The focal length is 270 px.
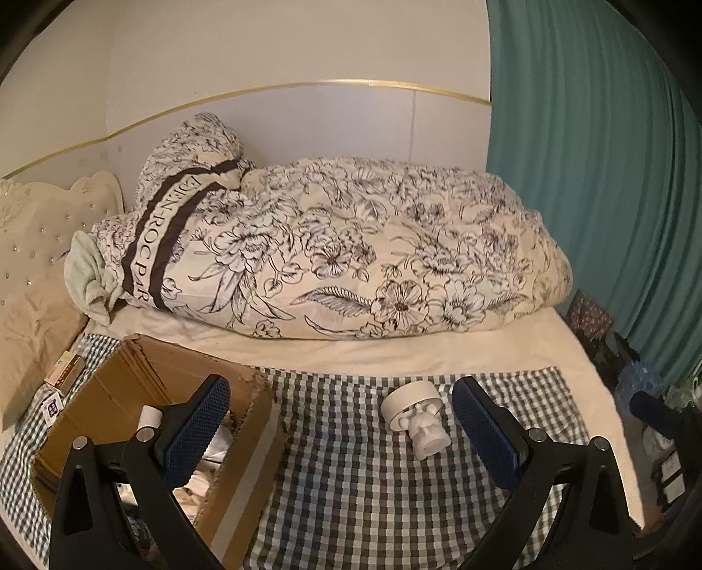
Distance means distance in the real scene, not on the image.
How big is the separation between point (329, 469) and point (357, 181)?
59.6cm

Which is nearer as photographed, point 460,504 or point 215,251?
point 460,504

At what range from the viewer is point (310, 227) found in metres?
0.49

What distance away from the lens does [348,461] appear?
0.31 m

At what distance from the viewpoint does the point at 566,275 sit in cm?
51.9

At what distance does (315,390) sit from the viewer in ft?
1.33

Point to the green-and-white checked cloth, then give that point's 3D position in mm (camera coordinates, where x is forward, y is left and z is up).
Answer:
(351, 482), at (282, -14, -227)

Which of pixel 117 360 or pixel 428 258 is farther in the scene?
pixel 428 258

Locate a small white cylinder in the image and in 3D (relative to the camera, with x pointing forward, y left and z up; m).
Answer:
(149, 415), at (0.285, 0.267, -0.161)

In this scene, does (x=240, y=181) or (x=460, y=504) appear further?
(x=240, y=181)

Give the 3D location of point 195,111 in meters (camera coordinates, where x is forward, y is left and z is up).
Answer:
(0.901, 0.683, 0.894)

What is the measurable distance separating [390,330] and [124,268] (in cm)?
55.6

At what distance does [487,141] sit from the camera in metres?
0.86

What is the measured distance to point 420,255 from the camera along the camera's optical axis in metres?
0.50

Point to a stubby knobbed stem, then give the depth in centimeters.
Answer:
(415,417), 33.3 centimeters

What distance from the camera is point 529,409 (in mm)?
332

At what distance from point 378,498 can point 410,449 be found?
0.09 meters

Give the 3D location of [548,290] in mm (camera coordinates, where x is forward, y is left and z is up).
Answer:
(489, -480, 23)

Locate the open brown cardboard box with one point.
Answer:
[110, 395]

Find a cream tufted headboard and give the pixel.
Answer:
(40,228)

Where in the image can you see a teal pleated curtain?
(606,176)

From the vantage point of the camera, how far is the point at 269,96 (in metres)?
0.86

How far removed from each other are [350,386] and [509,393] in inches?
10.46
